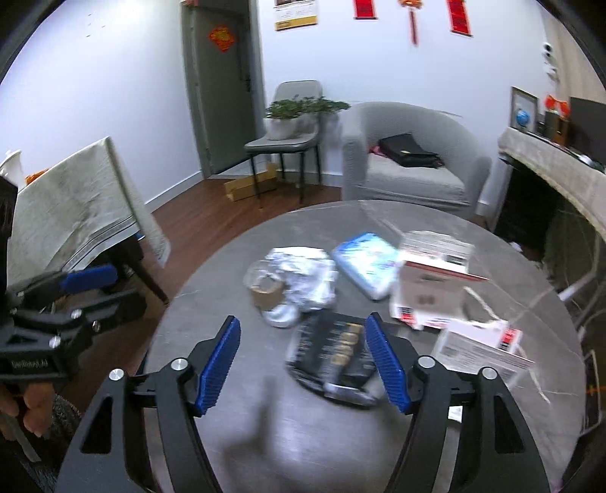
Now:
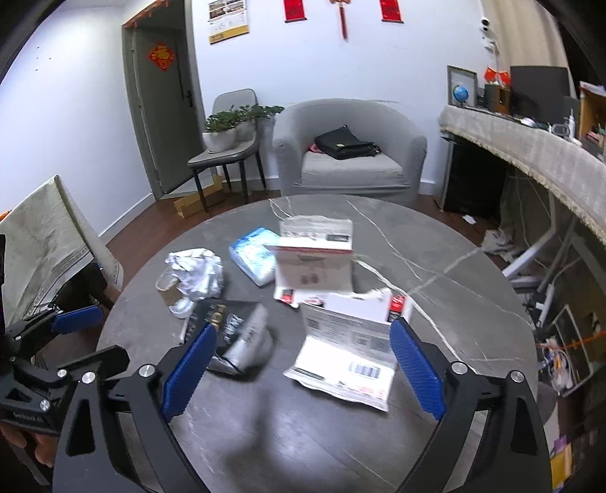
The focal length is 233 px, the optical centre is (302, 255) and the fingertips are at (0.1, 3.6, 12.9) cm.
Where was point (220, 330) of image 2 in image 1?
[356, 356]
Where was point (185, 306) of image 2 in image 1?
[283, 313]
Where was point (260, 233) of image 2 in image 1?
[370, 239]
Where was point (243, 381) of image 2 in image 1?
[370, 411]
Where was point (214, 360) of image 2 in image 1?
[349, 391]
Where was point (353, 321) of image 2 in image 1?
[495, 353]
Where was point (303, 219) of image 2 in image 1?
[429, 234]
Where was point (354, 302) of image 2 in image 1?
[475, 330]
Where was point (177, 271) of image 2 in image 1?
[286, 273]
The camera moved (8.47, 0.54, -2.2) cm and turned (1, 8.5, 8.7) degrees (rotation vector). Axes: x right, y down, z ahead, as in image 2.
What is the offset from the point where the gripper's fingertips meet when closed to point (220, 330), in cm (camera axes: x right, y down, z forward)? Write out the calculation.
In image 1: (356, 356)
Lens distortion: too large to triangulate
Estimated depth ≈ 15.9 cm
Right of the camera ≈ -6.1 cm
Down from the camera ≈ 5.6 cm
From the fingertips = (right, down, depth) − fingertips = (-6.1, 5.6, 15.9) − (0.1, 3.6, 12.9) = (-6.2, 2.0, 3.0) cm
Between the fingers? no
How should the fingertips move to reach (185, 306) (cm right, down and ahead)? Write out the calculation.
In image 1: (283, 313)
Lens distortion: too large to triangulate
Estimated depth ≈ 20.8 cm
Right of the camera ≈ -11.6 cm
Down from the camera ≈ 5.1 cm
From the fingertips = (right, down, depth) − fingertips = (-11.6, 5.1, 20.8) − (0.1, 3.6, 12.9) = (-11.7, 1.5, 7.9) cm
Between the fingers? no
